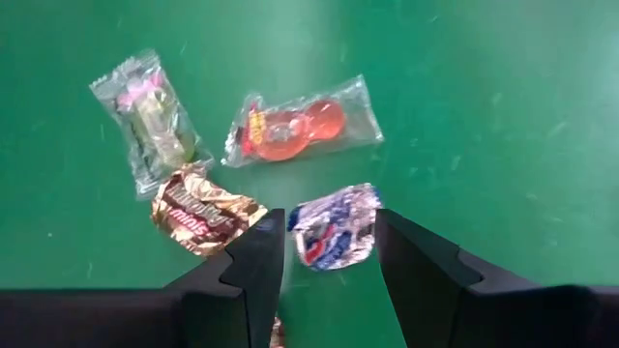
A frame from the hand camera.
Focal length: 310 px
Query: Compute the depth of the spot at (74, 21) in camera coordinates. Give it in millimeters.
Result: around 190 millimetres
Query: Not the pixel distance, the real one: how far is the green tabletop at (483, 116) from the spot at (477, 106)? Give it in millimeters.
Result: around 6 millimetres
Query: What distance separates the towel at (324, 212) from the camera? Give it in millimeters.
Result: no towel in this image
Query: How long would a straight line from the spot at (440, 17) to the spot at (408, 300) be? Give it in millimeters.
Result: around 162 millimetres
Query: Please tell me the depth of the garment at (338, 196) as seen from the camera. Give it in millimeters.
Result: can't see any garment
Query: In terms of distance to the camera, which is greater: the spot at (260, 91) or the gold-brown candy at (201, 211)?
Result: the spot at (260, 91)
